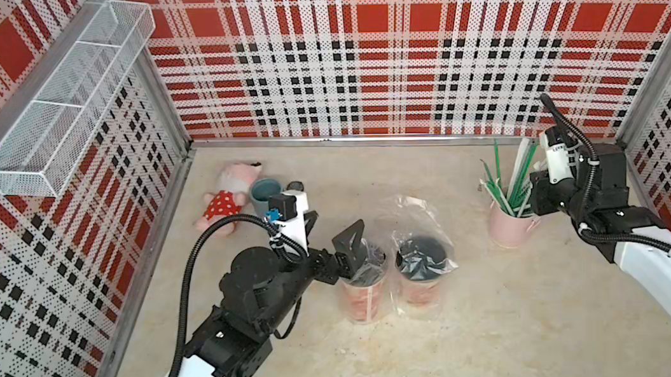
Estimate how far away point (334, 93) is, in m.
1.181
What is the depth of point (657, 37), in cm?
103.6
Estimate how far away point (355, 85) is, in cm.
115.9
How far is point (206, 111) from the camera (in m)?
1.204
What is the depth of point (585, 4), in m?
0.981
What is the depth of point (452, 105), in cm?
122.6
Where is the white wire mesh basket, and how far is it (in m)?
(67, 99), 0.775 m
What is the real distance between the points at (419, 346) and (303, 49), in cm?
69.6
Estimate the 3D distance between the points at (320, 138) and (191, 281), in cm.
71.6
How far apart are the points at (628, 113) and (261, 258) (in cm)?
104.3
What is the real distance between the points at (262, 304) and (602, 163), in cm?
49.0
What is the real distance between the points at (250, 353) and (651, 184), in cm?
105.6
